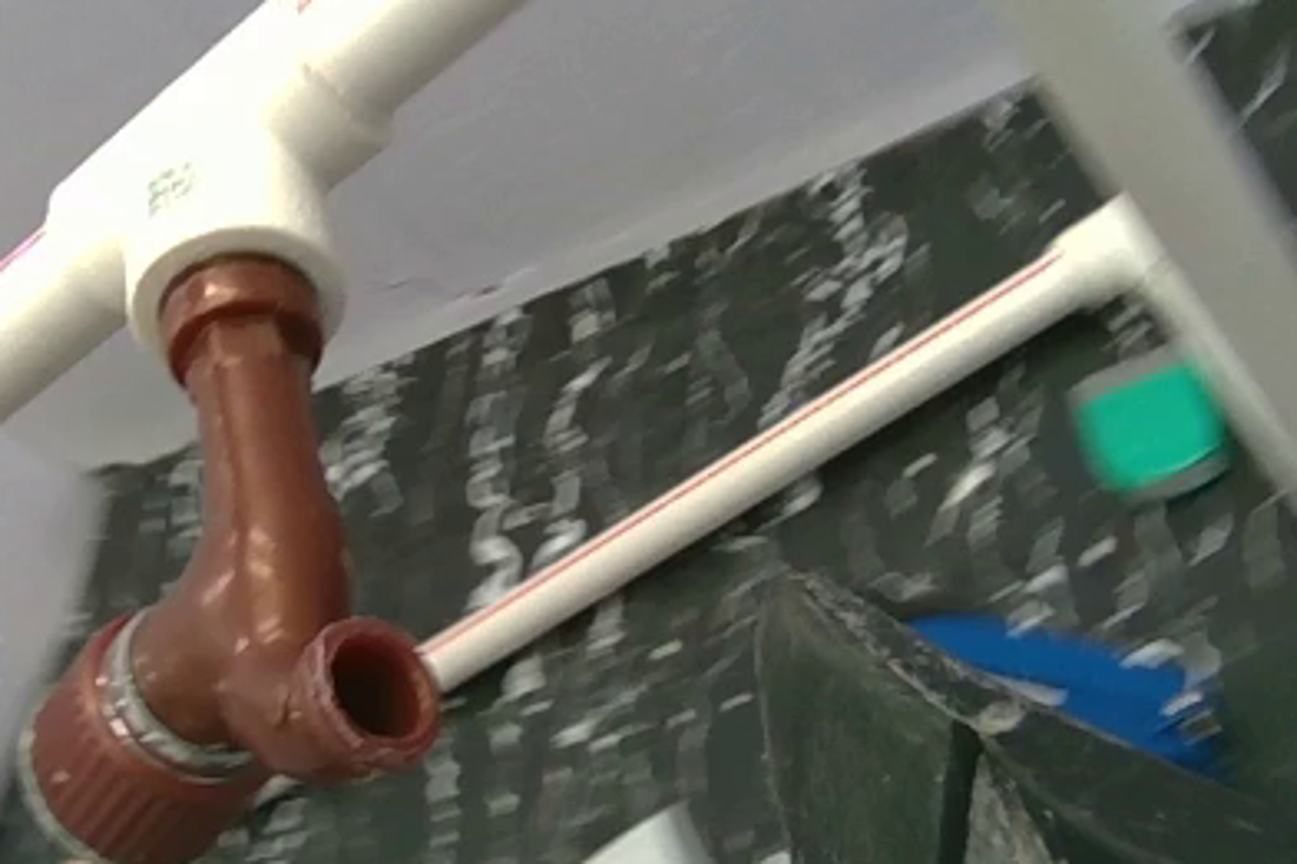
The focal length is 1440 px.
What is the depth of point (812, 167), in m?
0.746
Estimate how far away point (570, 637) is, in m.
0.681
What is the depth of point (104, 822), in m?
0.220
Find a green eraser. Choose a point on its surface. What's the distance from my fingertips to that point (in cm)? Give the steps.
Where the fingertips would meet: pixel (370, 605), depth ≈ 14.9 cm
Green eraser: pixel (1149, 418), depth ≈ 52.0 cm
Forward = object depth - fingertip depth = 52.0 - 14.9 = 37.1 cm
Right of the fingertips ≈ 26.4 cm
Down from the fingertips ≈ -2.4 cm
Total distance = √(forward² + right² + down²) = √(37.1² + 26.4² + (-2.4)²) = 45.6 cm
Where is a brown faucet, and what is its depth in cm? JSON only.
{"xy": [233, 686], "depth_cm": 19.9}
